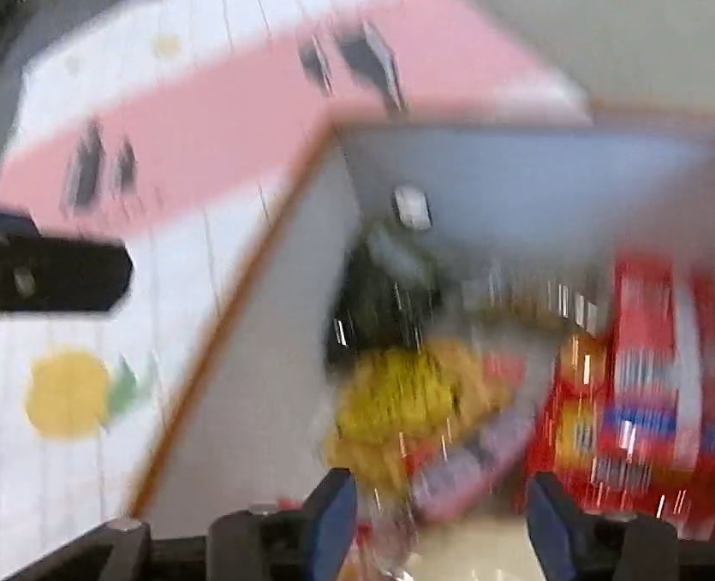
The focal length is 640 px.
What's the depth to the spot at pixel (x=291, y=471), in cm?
about 31.8 cm
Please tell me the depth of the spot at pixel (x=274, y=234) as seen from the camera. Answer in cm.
about 29.3 cm
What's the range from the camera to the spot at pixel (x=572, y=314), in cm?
about 31.3 cm
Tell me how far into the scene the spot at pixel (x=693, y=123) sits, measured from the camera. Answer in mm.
about 264 mm
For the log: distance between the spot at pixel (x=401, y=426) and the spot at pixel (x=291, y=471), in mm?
about 69 mm
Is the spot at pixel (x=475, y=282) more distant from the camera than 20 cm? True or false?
true
